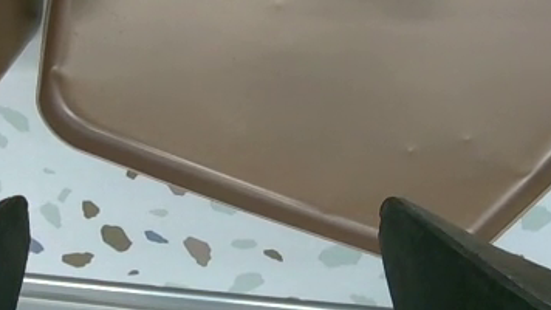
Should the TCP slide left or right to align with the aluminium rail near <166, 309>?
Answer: left
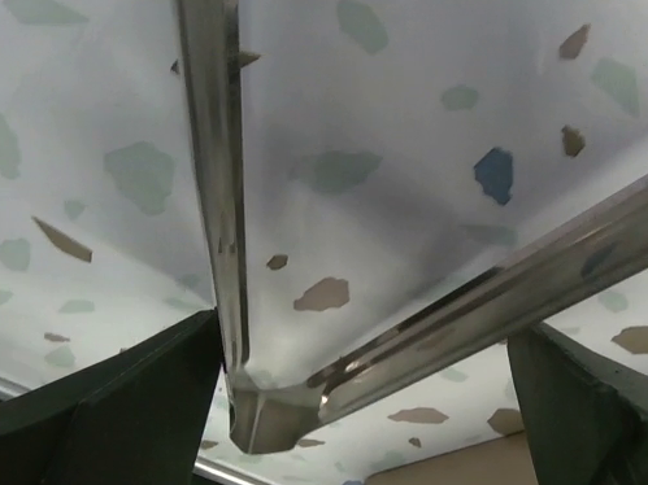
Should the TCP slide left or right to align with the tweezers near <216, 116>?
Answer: left
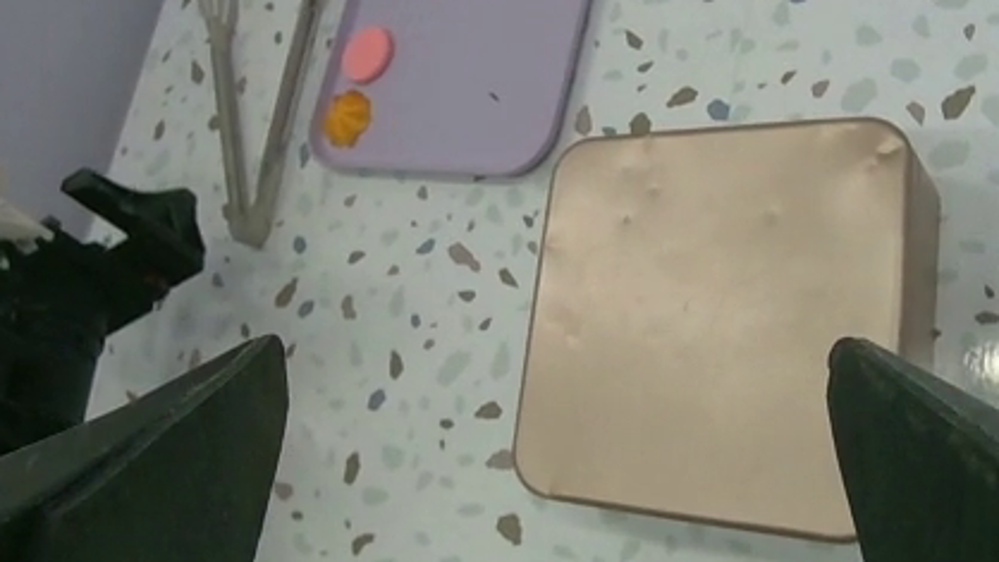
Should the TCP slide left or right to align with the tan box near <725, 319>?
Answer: right
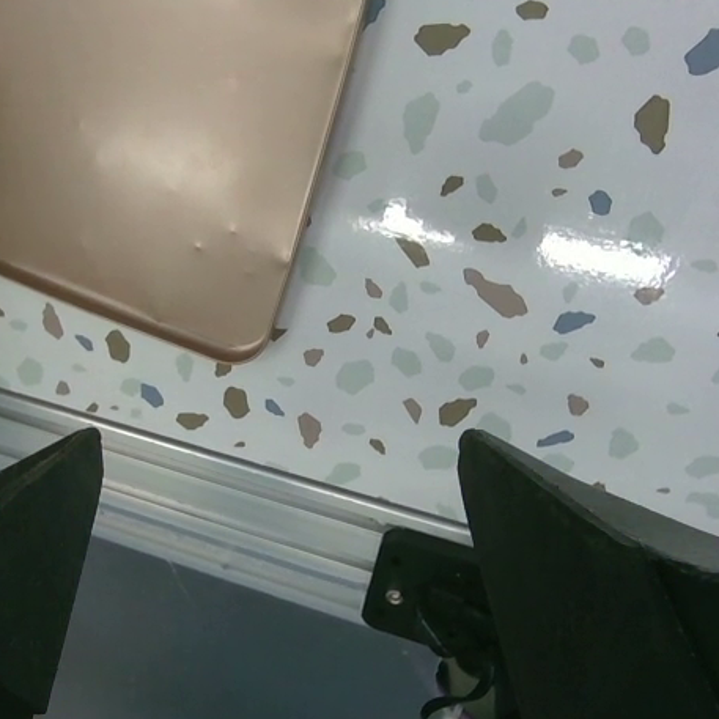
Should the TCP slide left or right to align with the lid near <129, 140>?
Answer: left
